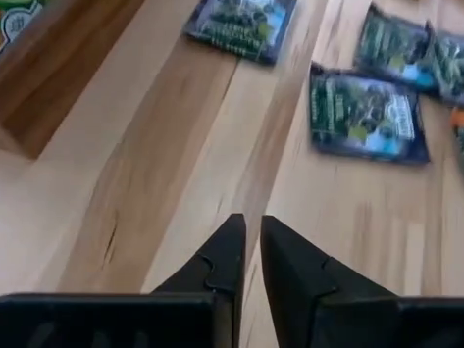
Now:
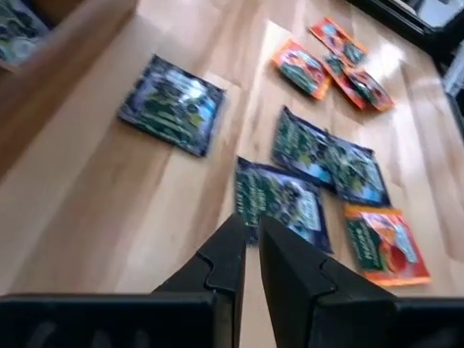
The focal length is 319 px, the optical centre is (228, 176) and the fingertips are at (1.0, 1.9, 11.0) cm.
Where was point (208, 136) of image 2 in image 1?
[278, 44]
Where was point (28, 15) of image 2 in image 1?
out of view
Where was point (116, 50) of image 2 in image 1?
out of view
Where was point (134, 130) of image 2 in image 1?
[200, 46]
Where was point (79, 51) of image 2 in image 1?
out of view
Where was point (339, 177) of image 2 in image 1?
[446, 79]
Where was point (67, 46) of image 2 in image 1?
out of view
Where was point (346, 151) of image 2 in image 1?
[458, 48]
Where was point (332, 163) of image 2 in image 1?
[435, 63]
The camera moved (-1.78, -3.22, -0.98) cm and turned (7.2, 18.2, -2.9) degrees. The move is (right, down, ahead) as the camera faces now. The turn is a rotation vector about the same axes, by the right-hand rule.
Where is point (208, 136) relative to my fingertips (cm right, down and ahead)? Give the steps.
Match in image 1: (278, 44)
Lens distortion: small
Corrected for the turn = (278, 44) rotated by (-7.2, -18.2, 2.9) degrees = (181, 89)
Disparity in y = 89 - 136 = -47 px
Pixels from centre = 89 - 176 = -87 px
Depth = (focal length × move down - pixels from centre × move ahead) / disparity = (319 × (-3.22) - (-87) × (-0.98)) / (-47) = (-1027.18 - 85.26) / (-47) = -1112.44 / (-47) = 23.7 cm
Right of the camera = (x - centre x) × depth / focal length = (208 - 228) × 23.7 / 319 = -1.5 cm
Down from the camera = (y - centre y) × depth / focal length = (136 - 176) × 23.7 / 319 = -3.0 cm
From the fingertips = (right, down, depth) - fingertips = (-1.5, -3.0, 23.7) - (1.0, 1.9, 11.0) = (-2.5, -4.9, 12.7) cm
Between the fingers? no
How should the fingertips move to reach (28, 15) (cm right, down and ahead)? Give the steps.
Match in image 1: out of view, so can't triangulate
Depth ≈ 18.6 cm
Right of the camera ≈ -11.8 cm
Down from the camera ≈ -9.5 cm
From the fingertips = (right, down, depth) - fingertips = (-11.8, -9.5, 18.6) - (1.0, 1.9, 11.0) = (-12.8, -11.4, 7.6) cm
Between the fingers? no
